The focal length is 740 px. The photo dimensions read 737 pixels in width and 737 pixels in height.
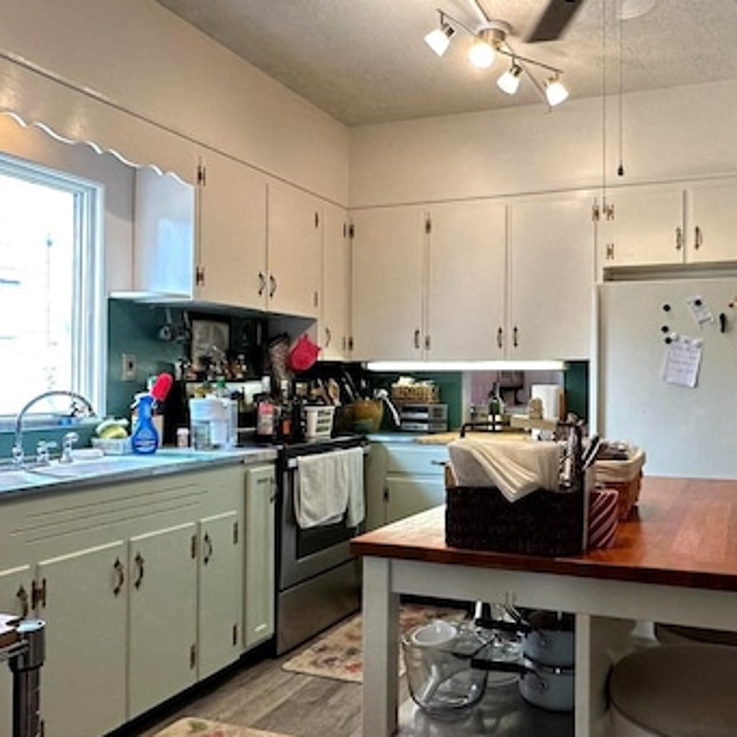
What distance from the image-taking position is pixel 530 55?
3.51m

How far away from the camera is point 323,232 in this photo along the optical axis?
173 inches

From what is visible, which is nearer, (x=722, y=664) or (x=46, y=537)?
(x=722, y=664)

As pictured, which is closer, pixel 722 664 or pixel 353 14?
pixel 722 664

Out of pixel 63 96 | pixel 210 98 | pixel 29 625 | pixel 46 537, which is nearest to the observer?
pixel 29 625

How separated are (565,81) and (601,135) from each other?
39 centimetres

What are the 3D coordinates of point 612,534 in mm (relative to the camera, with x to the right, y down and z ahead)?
(499, 338, 1451)

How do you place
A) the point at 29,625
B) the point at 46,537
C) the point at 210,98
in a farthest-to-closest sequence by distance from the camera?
the point at 210,98 > the point at 46,537 > the point at 29,625

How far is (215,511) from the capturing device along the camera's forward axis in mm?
3073

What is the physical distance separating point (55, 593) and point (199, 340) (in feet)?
5.75

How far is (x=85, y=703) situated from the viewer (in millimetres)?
2501

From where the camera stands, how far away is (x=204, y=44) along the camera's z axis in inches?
137

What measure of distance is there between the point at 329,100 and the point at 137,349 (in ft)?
5.72

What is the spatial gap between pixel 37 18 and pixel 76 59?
0.59 feet

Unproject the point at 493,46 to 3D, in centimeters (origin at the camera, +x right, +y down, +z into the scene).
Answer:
(56, -140, 318)

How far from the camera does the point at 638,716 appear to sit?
1360mm

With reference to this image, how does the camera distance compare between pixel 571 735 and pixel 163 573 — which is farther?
pixel 163 573

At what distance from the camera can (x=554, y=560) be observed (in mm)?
1306

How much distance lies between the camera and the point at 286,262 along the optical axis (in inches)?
160

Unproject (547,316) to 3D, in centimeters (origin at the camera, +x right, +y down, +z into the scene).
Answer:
(102, -29, 405)

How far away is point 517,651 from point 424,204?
3.18 m

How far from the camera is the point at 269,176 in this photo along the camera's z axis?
393 cm

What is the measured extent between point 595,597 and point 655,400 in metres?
2.25
